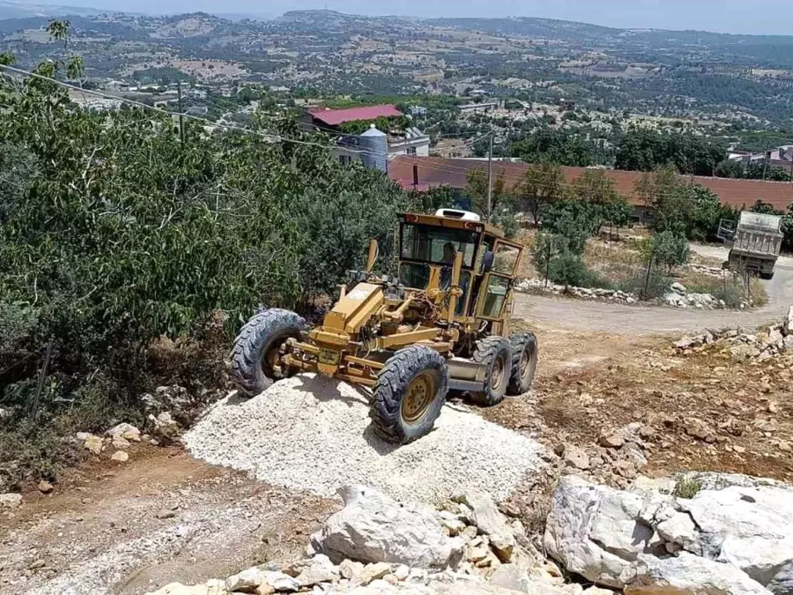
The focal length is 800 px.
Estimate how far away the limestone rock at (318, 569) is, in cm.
537.1
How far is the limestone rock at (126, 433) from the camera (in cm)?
814.1
